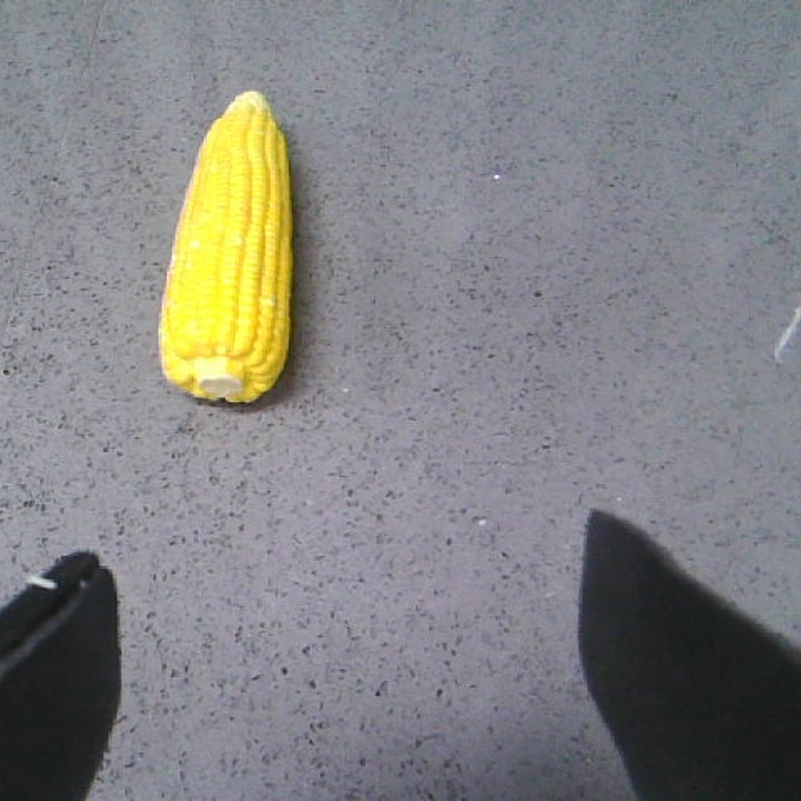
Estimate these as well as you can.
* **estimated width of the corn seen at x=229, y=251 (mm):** 49
